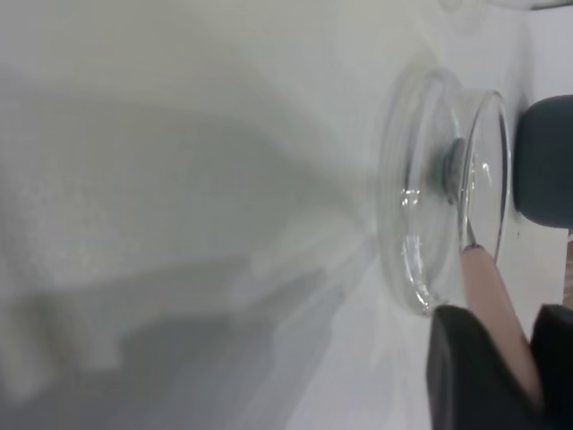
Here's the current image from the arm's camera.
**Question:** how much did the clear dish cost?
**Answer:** can't tell from the photo

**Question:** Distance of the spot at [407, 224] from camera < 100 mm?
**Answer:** nope

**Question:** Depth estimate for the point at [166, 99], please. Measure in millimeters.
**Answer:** 95 mm, roughly.

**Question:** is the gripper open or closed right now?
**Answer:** it looks mostly closed, with its dark fingers around a pinkish handle.

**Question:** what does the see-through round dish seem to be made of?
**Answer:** it looks like clear glass, or maybe clear plastic.

